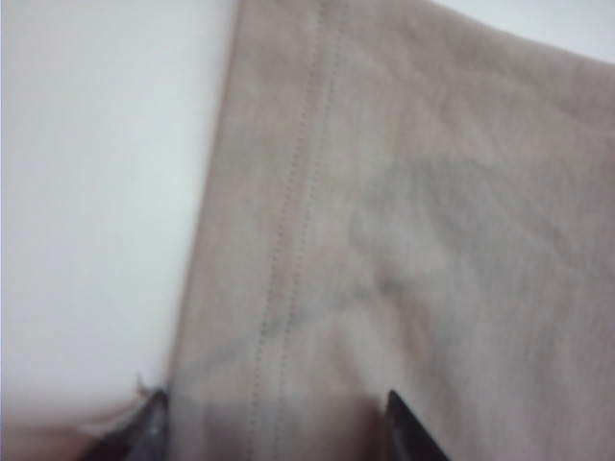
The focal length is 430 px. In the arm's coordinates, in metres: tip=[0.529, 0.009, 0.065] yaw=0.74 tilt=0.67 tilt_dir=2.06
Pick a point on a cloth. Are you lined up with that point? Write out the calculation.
Cloth: at (406, 228)
Going straight down, the gripper lands at: (267, 394)
Error right in the image ≈ 0.038 m
Error up in the image ≈ 0.044 m
Image right, in the arm's axes = (cos(yaw), sin(yaw)) = (cos(0.74), sin(0.74)) = (0.738, 0.674)
Image up, in the arm's axes = (-sin(yaw), cos(yaw)) = (-0.674, 0.738)
Move = error right * image right + error up * image up = 0.038 * (0.738, 0.674) + 0.044 * (-0.674, 0.738) = (-0.002, 0.058) m
Target = tip + move = (0.529, 0.009) + (-0.002, 0.058) = (0.527, 0.067) m
Length of the move = sqrt((-0.002)^2 + 0.058^2) = 0.058 m
Lined up (within 0.02 m)? 0.058 >= 0.02, so no
